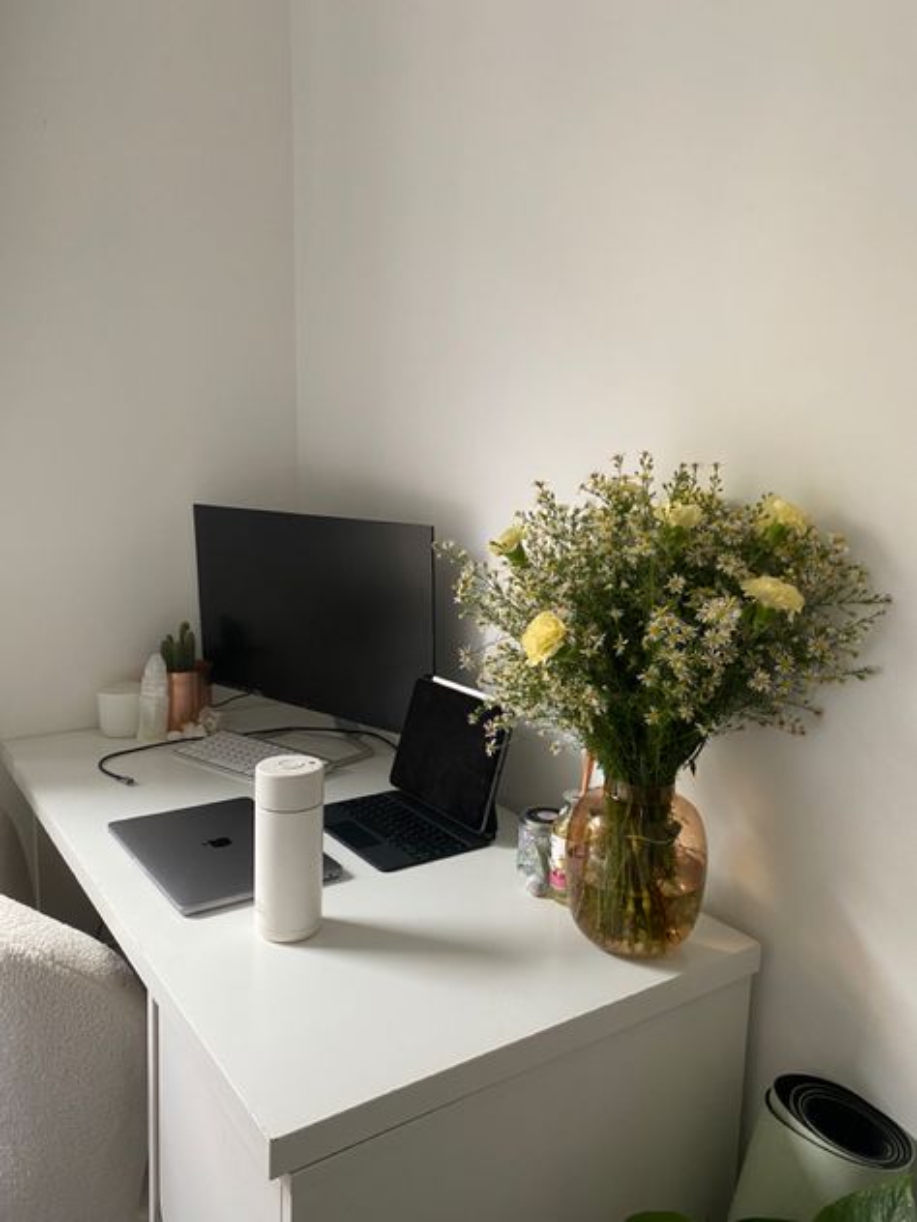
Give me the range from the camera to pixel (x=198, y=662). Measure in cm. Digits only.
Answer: 240.0
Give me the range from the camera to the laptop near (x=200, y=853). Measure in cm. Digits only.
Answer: 182.1
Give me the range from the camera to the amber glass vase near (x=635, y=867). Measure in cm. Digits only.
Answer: 159.3
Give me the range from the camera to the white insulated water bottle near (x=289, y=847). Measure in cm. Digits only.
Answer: 158.5
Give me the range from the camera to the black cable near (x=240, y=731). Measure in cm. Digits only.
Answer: 239.1
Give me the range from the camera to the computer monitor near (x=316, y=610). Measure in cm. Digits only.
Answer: 222.2
